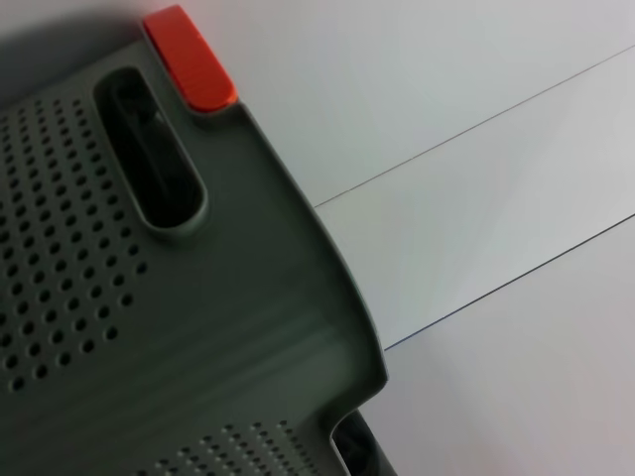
> how far away is the storage box seen at (199, 328) from the camera in this shot
A) 239 mm B) 387 mm
A)
> Range to point (150, 374)?
A) 110 mm B) 236 mm
B)
> How far into the scene is point (292, 300), counting from the camera?
A) 399 mm B) 663 mm C) 144 mm D) 240 mm
D)
> Tell me the distance between point (138, 454) and the storage box seen at (199, 328).
A) 58 mm B) 29 mm
A)
